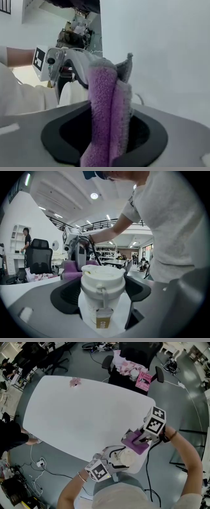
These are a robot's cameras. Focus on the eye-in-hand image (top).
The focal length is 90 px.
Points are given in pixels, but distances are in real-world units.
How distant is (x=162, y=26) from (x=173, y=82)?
0.163m

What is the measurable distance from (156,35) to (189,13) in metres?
0.111

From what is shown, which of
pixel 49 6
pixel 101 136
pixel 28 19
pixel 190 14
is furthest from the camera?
pixel 49 6

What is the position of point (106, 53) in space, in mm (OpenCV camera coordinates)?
(9, -140, 430)

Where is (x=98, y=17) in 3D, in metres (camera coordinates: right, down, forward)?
(-0.220, -2.163, 2.603)

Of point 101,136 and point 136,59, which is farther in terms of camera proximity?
point 136,59

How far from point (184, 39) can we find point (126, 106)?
0.226 meters

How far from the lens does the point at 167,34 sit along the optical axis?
0.202 m

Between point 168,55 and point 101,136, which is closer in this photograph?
point 101,136

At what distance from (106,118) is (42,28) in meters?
4.578

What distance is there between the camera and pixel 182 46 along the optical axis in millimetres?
174

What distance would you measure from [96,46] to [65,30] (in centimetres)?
146.2

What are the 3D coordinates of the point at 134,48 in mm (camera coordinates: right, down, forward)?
(103, -119, 300)

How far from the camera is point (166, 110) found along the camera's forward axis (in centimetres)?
20.5

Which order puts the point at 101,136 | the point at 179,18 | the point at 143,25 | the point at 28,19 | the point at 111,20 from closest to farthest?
the point at 101,136 < the point at 179,18 < the point at 143,25 < the point at 111,20 < the point at 28,19

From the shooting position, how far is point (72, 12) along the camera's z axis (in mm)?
3798

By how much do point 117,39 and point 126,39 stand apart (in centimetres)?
5.6

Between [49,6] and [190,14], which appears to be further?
[49,6]

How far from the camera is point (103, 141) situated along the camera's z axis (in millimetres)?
88

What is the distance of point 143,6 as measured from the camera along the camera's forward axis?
26.5 centimetres

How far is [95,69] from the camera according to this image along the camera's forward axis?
8.1 cm

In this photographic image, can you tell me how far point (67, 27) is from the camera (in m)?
3.459

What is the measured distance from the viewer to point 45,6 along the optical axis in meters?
3.056
